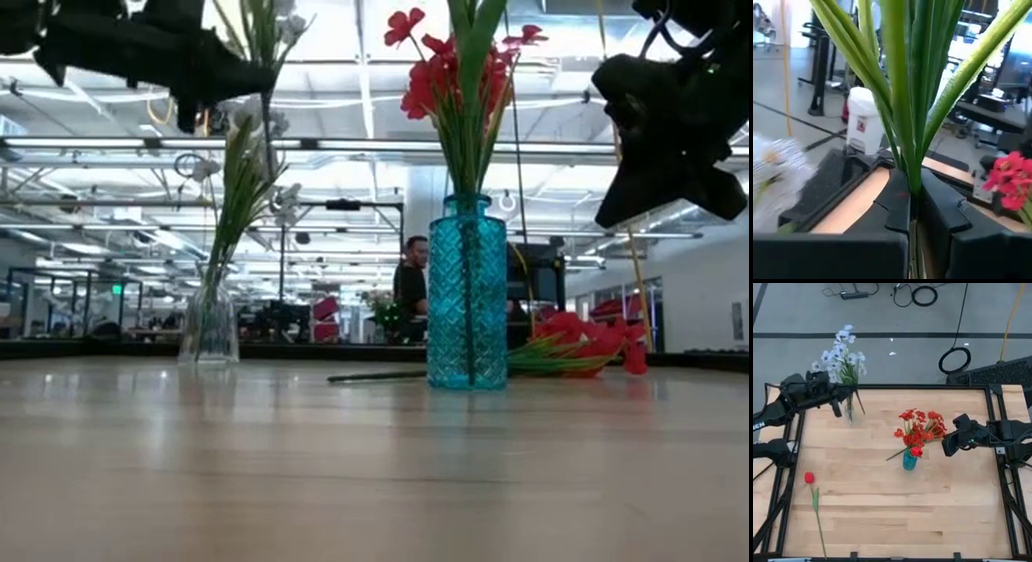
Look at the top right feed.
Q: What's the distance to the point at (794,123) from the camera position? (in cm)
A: 309.8 centimeters.
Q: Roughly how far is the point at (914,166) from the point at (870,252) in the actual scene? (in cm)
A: 5.9 centimeters.
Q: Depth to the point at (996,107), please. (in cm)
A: 120.3 centimeters.
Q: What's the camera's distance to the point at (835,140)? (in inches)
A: 116.1 inches.
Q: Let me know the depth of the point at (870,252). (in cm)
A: 3.4 centimeters.
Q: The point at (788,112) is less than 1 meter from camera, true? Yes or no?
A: No.
